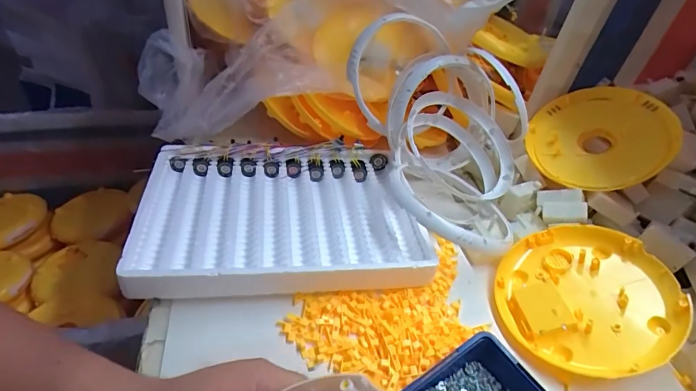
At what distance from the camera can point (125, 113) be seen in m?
1.048

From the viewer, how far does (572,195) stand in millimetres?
560

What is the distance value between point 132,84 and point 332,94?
702mm

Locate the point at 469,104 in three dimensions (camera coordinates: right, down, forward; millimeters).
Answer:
(199, -150, 676)

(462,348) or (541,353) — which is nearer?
(462,348)

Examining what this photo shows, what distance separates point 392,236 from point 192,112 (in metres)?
0.417

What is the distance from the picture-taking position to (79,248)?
0.925 meters

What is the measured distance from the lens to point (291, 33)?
64.2cm

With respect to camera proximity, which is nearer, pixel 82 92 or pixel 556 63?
pixel 556 63

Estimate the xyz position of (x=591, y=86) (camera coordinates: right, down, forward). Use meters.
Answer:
(0.395, -0.176, 0.668)

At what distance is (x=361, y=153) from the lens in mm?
653

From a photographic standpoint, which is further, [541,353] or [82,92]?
[82,92]

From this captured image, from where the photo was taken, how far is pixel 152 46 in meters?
0.631

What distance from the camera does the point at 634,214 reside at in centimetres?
55.2

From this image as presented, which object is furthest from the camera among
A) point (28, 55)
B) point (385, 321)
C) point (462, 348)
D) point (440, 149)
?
point (28, 55)

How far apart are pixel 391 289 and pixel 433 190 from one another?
0.750 feet

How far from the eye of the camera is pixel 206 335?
42.4cm

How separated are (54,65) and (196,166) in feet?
2.221

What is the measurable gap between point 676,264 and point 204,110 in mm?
695

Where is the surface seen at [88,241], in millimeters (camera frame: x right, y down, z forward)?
(-593, 105, 943)

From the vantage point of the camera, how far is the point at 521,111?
24.03 inches

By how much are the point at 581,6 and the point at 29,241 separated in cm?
120.8

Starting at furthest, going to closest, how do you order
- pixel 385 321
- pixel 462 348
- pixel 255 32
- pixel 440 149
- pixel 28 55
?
pixel 28 55, pixel 440 149, pixel 255 32, pixel 385 321, pixel 462 348
